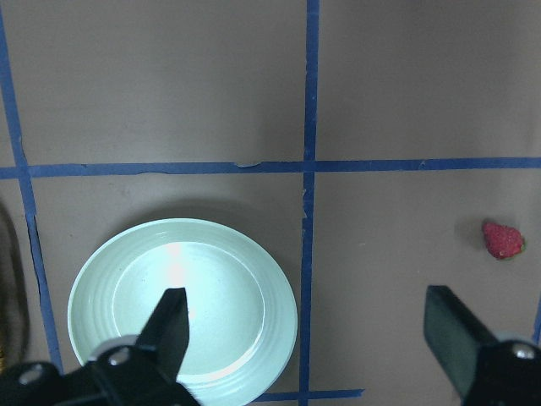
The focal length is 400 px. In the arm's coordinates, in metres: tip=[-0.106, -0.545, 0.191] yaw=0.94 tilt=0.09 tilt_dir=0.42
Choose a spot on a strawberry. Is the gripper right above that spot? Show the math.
Strawberry: pixel (504, 241)
Spot straight below the gripper: (277, 192)
Offset right in the image ~ 0.197 m
Offset up in the image ~ -0.046 m
Image right, in the arm's axes = (cos(yaw), sin(yaw)) = (cos(0.94), sin(0.94)) = (0.590, 0.808)
Image up, in the arm's axes = (-sin(yaw), cos(yaw)) = (-0.808, 0.590)
Move = offset right * image right + offset up * image up = 0.197 * (0.590, 0.808) + (-0.046) * (-0.808, 0.590) = (0.153, 0.132) m
Target = tip + move = (-0.106, -0.545) + (0.153, 0.132) = (0.047, -0.413) m
Length of the move = sqrt(0.153**2 + 0.132**2) = 0.202 m
Lined up (within 0.02 m)? 0.202 >= 0.02, so no
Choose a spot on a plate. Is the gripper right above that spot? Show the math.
Plate: pixel (241, 300)
Spot straight below the gripper: (277, 192)
Offset right in the image ~ -0.035 m
Offset up in the image ~ -0.099 m
Image right, in the arm's axes = (cos(yaw), sin(yaw)) = (cos(0.94), sin(0.94)) = (0.590, 0.808)
Image up, in the arm's axes = (-sin(yaw), cos(yaw)) = (-0.808, 0.590)
Move = offset right * image right + offset up * image up = -0.035 * (0.590, 0.808) + (-0.099) * (-0.808, 0.590) = (0.059, -0.087) m
Target = tip + move = (-0.106, -0.545) + (0.059, -0.087) = (-0.047, -0.632) m
Length of the move = sqrt(0.059**2 + (-0.087)**2) = 0.105 m
Lined up (within 0.02 m)? 0.105 >= 0.02, so no
